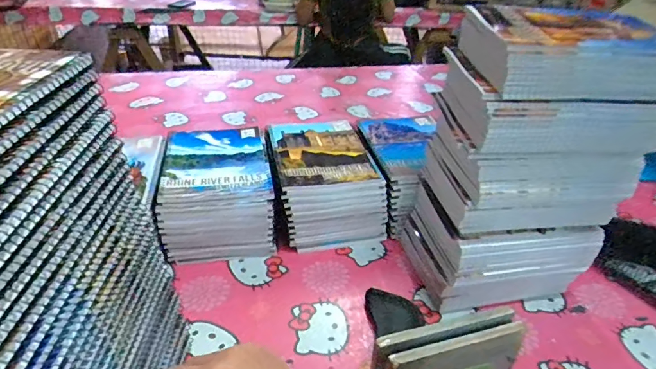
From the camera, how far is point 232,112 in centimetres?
105.9

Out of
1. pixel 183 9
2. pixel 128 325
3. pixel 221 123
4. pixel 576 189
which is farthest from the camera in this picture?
pixel 183 9

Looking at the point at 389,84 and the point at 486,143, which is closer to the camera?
the point at 486,143

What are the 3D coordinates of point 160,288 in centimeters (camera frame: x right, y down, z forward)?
(-17.2, 10.7, 43.6)

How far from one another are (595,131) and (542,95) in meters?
0.089

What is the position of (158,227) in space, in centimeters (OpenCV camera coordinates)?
(-22.8, 5.8, 57.1)

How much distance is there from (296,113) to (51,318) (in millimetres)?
858

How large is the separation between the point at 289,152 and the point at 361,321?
0.915ft

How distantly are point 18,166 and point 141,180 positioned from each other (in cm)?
36.2

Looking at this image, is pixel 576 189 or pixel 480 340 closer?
pixel 480 340

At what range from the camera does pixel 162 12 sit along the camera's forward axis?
2002mm

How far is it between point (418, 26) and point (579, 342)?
214.4cm

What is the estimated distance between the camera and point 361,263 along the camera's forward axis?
0.642 meters

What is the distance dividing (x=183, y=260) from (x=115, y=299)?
0.280 metres

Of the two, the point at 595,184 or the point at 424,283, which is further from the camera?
the point at 424,283

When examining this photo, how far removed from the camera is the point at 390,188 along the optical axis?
642 mm

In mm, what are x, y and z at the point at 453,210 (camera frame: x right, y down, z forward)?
(159, 33, 536)

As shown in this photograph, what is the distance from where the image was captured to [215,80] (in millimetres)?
1222

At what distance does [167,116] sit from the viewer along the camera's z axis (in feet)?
3.334

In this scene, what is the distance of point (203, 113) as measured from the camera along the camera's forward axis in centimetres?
105.7

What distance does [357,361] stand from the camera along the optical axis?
50.2cm

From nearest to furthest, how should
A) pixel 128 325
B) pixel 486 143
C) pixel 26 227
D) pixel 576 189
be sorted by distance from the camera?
1. pixel 26 227
2. pixel 128 325
3. pixel 486 143
4. pixel 576 189

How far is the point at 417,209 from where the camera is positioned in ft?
2.078
